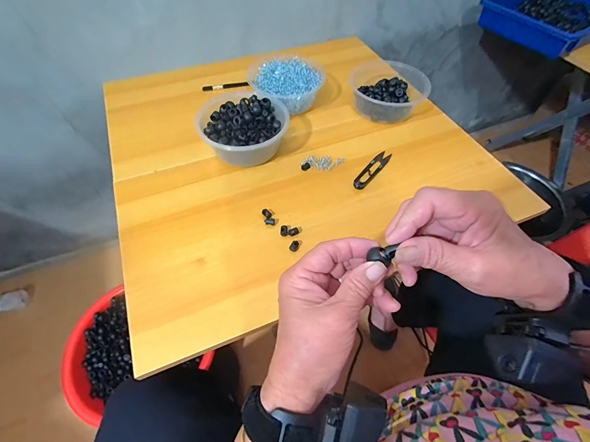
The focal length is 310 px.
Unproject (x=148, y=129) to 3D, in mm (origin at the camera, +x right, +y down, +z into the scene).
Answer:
(-251, -157, 524)

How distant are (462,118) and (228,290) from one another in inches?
42.56

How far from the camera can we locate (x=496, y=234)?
192 mm

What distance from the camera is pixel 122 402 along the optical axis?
1.083 feet

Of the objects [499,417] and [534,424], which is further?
[499,417]

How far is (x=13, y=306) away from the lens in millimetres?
799

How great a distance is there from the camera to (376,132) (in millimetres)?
528

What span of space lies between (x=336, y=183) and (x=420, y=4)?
559 mm

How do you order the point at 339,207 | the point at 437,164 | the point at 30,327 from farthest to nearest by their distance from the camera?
the point at 30,327
the point at 437,164
the point at 339,207

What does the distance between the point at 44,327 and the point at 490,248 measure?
102.5cm

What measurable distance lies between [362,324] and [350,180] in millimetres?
463

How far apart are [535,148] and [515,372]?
1172mm

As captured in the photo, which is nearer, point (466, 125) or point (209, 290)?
point (209, 290)

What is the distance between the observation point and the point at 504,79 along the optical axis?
102.3 centimetres

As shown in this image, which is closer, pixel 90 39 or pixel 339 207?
pixel 339 207

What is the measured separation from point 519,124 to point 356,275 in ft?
4.261

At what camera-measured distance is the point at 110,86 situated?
0.583 m

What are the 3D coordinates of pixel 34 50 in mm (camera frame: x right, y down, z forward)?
(-440, -288, 518)

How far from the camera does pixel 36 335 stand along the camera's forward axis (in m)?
0.788

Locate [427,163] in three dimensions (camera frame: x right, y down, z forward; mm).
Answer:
(213, -93, 491)

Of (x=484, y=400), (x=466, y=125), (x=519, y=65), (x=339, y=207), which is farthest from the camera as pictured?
(x=466, y=125)

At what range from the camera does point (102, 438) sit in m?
0.320

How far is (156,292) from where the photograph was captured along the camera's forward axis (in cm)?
35.9
